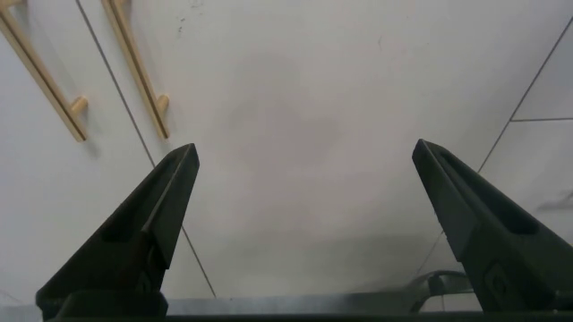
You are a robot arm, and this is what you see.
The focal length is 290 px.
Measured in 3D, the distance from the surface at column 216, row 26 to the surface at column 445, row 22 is 7.1 in.
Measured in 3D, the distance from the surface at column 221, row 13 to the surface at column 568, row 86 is 13.0 in.
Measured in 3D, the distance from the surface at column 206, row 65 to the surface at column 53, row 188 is 10.3 in.
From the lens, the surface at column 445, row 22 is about 9.0 in away.
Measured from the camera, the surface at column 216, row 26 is 8.7 in away.
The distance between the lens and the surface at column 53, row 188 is 13.5 in.
